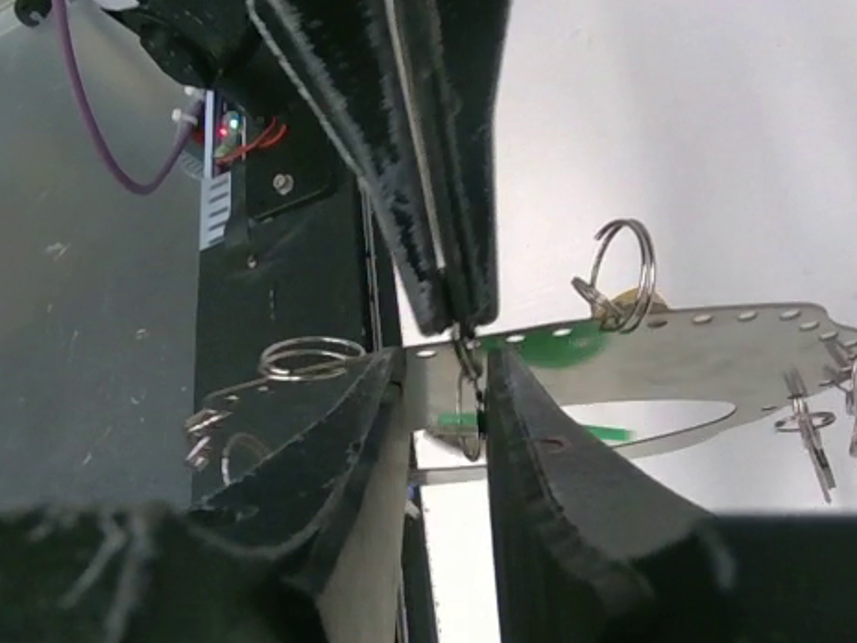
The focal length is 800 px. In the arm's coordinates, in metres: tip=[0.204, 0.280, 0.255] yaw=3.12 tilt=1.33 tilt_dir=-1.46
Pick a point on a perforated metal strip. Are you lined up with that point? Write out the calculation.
Perforated metal strip: pixel (723, 337)
Going straight down, the gripper lands at: (707, 513)
Gap right in the picture ≈ 0.043 m
Gap up in the picture ≈ 0.017 m
Picture right, in the arm's axes = (cos(yaw), sin(yaw)) = (cos(3.12), sin(3.12)) = (-1.000, 0.022)
Picture up, in the arm's axes = (-sin(yaw), cos(yaw)) = (-0.022, -1.000)
Move = gap right × picture right + gap up × picture up = 0.043 × (-1.000, 0.022) + 0.017 × (-0.022, -1.000) = (-0.043, -0.016) m
New position = tip + move = (0.204, 0.280) + (-0.043, -0.016) = (0.161, 0.264) m
Length of the move = √((-0.043)² + (-0.016)²) = 0.046 m
Lined up (within 0.02 m)? 0.046 ≥ 0.02, so no
